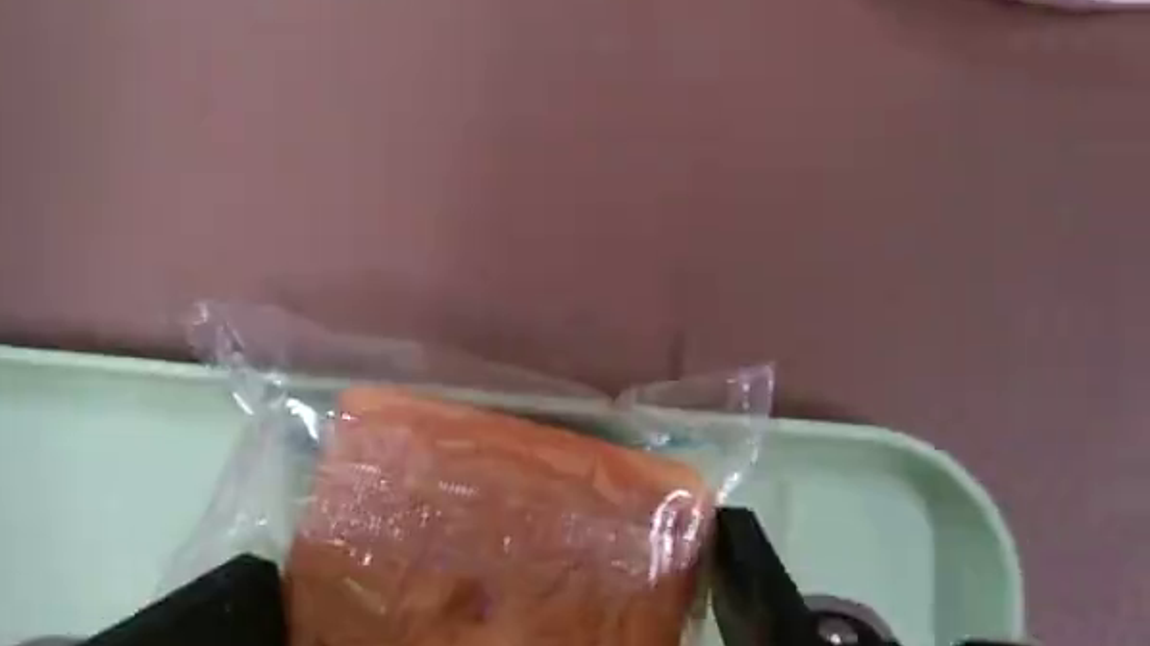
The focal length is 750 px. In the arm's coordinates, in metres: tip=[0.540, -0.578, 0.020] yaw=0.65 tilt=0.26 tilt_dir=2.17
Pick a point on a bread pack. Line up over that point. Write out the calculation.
Bread pack: at (499, 575)
Going straight down, the gripper lands at: (498, 517)
Error right in the picture ~ 0.002 m
Error up in the picture ~ -0.004 m
Picture right, in the arm's axes = (cos(yaw), sin(yaw)) = (cos(0.65), sin(0.65)) = (0.796, 0.605)
Picture up, in the arm's axes = (-sin(yaw), cos(yaw)) = (-0.605, 0.796)
Move = error right * picture right + error up * picture up = 0.002 * (0.796, 0.605) + (-0.004) * (-0.605, 0.796) = (0.004, -0.002) m
New position = tip + move = (0.540, -0.578) + (0.004, -0.002) = (0.544, -0.580) m
Distance to move = sqrt(0.004**2 + (-0.002)**2) = 0.004 m
Already lined up (within 0.02 m)? 0.004 < 0.02, so yes
